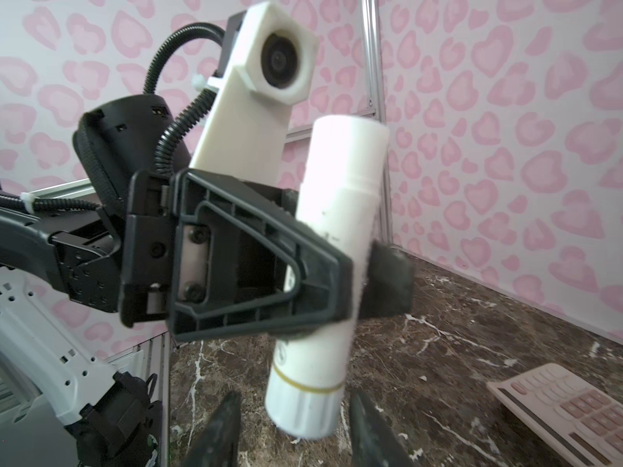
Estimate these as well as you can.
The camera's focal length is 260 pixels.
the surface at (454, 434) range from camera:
374 mm
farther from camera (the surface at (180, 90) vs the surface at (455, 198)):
The surface at (455, 198)
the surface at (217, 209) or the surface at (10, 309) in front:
The surface at (217, 209)
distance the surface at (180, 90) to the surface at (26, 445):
717 mm
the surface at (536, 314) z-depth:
537 mm
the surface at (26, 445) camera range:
439 mm
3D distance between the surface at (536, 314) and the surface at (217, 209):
662 mm
